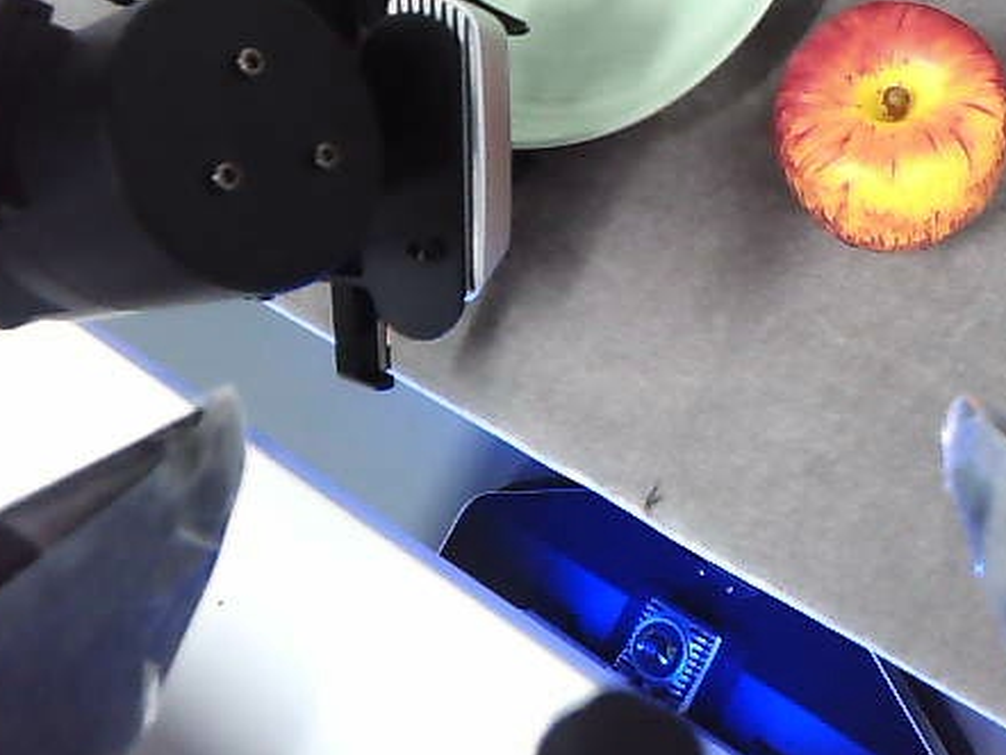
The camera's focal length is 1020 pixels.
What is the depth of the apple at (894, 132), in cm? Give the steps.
Physical size ≈ 7.2 cm
Edge pixels: (894, 1), (894, 249)
Size in pixels = 249 − 1 = 248 px
Depth = focal length × physical size / size in pixels = 1020 × 7.2 / 248 = 29.6 cm
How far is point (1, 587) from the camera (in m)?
0.084
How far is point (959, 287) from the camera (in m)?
0.329
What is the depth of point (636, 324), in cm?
36.6
